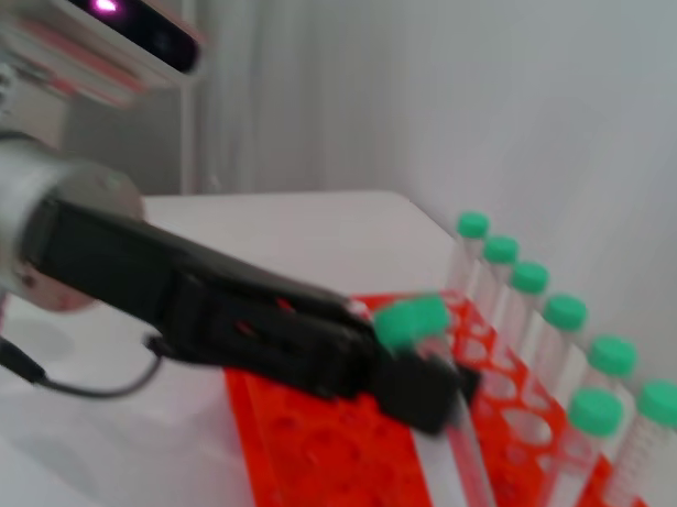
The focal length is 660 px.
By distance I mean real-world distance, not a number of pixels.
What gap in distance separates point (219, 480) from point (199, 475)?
1.1cm

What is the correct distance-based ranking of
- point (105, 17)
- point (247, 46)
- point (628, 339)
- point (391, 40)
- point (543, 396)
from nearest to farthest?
1. point (105, 17)
2. point (543, 396)
3. point (628, 339)
4. point (391, 40)
5. point (247, 46)

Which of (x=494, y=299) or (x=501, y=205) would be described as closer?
(x=494, y=299)

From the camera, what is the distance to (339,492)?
0.312 m

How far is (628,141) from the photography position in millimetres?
497

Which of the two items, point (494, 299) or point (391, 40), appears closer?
point (494, 299)

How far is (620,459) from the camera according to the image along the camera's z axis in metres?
0.308

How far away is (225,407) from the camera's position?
0.420 m

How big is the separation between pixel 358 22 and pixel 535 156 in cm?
38.1

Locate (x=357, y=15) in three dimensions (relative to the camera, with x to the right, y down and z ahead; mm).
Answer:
(24, -307, 867)

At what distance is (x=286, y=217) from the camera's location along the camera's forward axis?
681 mm

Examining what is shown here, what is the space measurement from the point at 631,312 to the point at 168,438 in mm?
345

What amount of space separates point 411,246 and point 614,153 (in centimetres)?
21.8

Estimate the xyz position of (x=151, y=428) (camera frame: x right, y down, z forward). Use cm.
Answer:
(-11.0, 10.3, 39.5)

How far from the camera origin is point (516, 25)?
0.596 meters

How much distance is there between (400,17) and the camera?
0.771 metres

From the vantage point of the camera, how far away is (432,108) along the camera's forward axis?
2.384ft

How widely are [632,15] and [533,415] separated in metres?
0.305

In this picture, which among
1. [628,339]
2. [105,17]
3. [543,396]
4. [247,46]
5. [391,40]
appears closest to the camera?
[105,17]

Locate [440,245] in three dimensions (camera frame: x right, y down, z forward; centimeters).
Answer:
(10.4, -0.8, 67.7)

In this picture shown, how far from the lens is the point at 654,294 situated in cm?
48.4

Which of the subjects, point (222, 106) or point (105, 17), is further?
point (222, 106)

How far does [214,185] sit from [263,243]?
3.298ft
